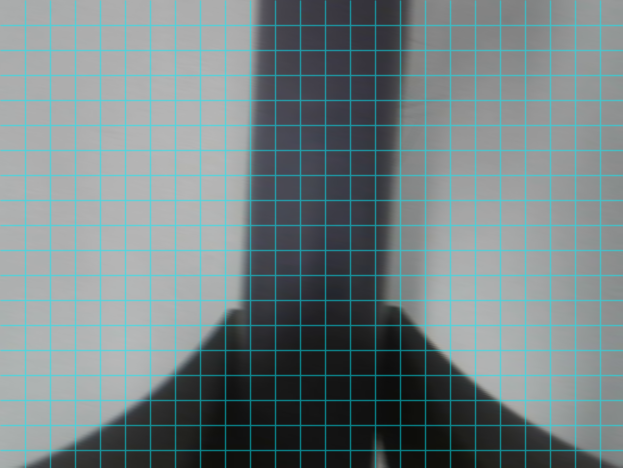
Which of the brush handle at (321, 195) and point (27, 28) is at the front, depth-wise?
the brush handle at (321, 195)
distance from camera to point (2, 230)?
22.4 cm
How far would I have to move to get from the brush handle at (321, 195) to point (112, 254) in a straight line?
16.9 cm
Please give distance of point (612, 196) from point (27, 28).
26.3 cm
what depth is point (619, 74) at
20.9 cm
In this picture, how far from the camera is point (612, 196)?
22.2 cm
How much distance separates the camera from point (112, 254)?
22.7 cm
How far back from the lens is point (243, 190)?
22.0 cm
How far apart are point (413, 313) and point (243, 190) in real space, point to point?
10.0 cm
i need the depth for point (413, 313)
23.5 cm
